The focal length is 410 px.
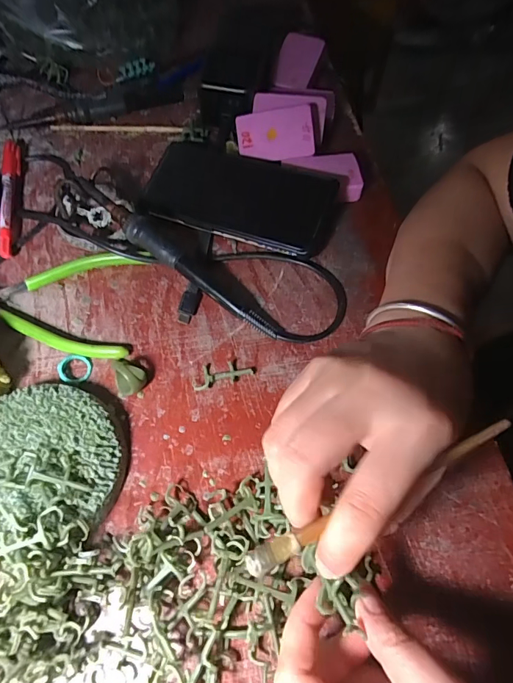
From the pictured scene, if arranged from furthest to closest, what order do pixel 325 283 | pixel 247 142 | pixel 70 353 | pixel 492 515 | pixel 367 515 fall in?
1. pixel 247 142
2. pixel 325 283
3. pixel 70 353
4. pixel 492 515
5. pixel 367 515

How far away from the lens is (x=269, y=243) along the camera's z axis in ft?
1.12

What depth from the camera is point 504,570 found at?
241mm

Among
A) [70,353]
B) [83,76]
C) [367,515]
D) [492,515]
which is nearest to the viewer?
[367,515]

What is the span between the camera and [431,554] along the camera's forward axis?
0.806ft

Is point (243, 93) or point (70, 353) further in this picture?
point (243, 93)

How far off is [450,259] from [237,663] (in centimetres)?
27.6

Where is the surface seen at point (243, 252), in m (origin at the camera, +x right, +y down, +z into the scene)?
(-0.011, -0.077, 0.356)

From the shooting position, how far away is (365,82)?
108.6cm

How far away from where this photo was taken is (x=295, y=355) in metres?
0.31

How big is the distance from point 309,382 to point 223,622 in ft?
0.45

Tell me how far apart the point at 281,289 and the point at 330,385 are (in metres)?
0.16

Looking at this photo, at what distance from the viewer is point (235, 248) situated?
355 mm

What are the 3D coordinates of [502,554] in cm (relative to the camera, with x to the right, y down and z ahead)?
(14.5, 12.6, 24.5)

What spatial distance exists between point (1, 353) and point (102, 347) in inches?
3.10

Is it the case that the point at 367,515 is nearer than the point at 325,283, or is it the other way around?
the point at 367,515

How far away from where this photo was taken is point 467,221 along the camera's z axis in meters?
0.30

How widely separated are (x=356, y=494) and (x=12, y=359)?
26.9 cm

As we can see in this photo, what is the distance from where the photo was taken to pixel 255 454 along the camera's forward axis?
27.5 cm

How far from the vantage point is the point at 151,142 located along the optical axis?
0.42m

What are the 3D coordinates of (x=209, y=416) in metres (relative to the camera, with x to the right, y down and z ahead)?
(-0.032, 0.052, 0.287)

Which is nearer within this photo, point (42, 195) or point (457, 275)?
point (457, 275)

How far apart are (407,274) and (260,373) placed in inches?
4.79
